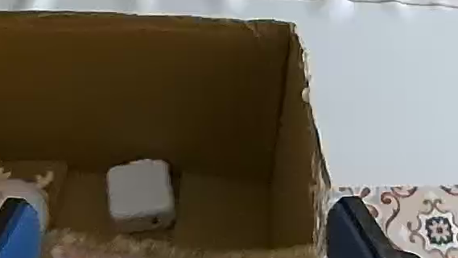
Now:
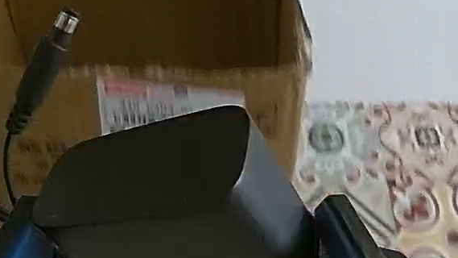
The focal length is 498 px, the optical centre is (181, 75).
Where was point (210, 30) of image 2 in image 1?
[197, 117]
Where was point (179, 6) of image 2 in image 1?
[160, 91]
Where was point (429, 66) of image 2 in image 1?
[443, 138]
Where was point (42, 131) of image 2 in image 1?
out of view
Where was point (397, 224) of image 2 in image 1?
out of view
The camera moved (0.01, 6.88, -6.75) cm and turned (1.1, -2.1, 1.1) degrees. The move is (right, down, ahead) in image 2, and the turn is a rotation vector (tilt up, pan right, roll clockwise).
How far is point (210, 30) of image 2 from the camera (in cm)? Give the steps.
Match in image 1: (197, 117)
Lens distortion: small
Without the rotation = (197, 117) rotated by (-1.1, 2.1, -1.1) degrees = (216, 126)
Shift in y = 126 - 30 = 96 px
Pixels from centre = 126 - 75 = 51 px
Depth = (focal length * move down - pixels from centre * move ahead) / shift = (498 * 6.88 - 51 * (-6.75)) / 96 = (3426.24 - (-344.25)) / 96 = 3770.49 / 96 = 39.3 cm
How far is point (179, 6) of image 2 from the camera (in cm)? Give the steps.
Match in image 1: (160, 91)
Lens distortion: small
Without the rotation = (160, 91) rotated by (-1.1, 2.1, -1.1) degrees = (179, 101)
Shift in y = 101 - 6 = 95 px
Pixels from centre = 101 - 75 = 26 px
Depth = (focal length * move down - pixels from centre * move ahead) / shift = (498 * 6.88 - 26 * (-6.75)) / 95 = (3426.24 - (-175.5)) / 95 = 3601.74 / 95 = 37.9 cm
